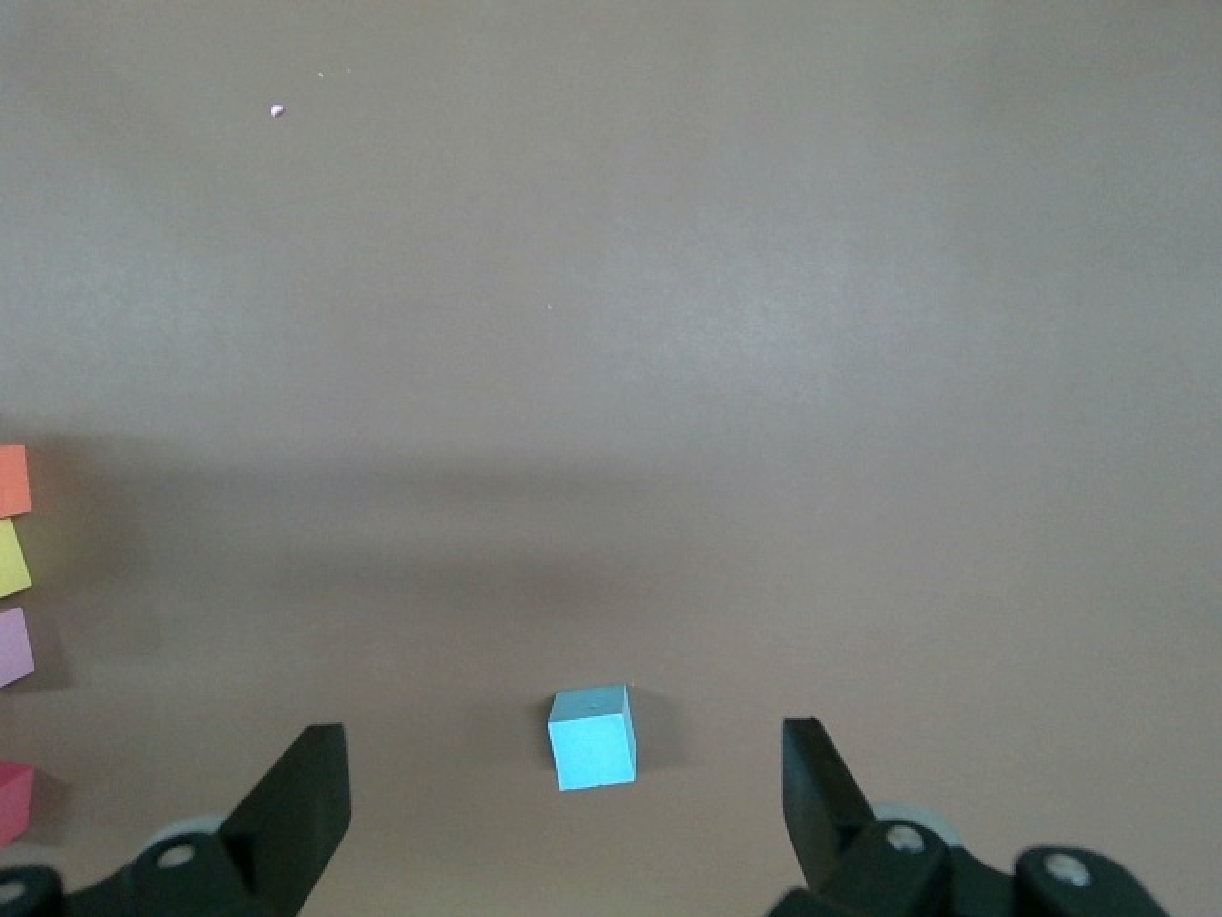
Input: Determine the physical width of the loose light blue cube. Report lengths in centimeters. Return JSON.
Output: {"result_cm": 6.6}
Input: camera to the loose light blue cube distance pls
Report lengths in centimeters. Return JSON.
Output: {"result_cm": 58.2}
